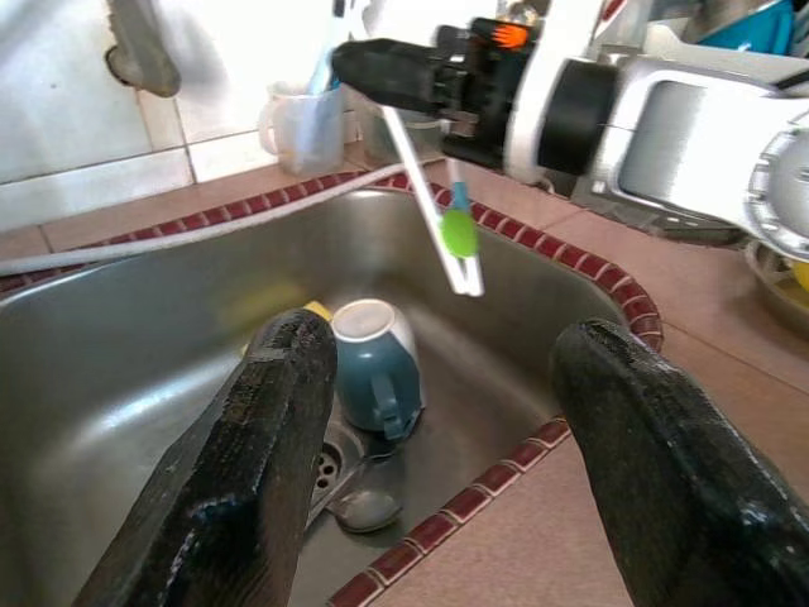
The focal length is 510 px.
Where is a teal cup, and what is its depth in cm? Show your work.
Pixel: (377, 367)
Endpoints: (372, 300), (382, 432)
Size in pixels = sqrt((382 - 372)^2 + (432 - 300)^2) = 132 px
Physical size ≈ 11.2 cm
Depth = focal length * physical size / size in pixels = 510 * 11.2 / 132 = 43.3 cm
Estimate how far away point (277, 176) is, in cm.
50.6
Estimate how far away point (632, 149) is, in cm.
18.6
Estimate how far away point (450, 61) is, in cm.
22.3
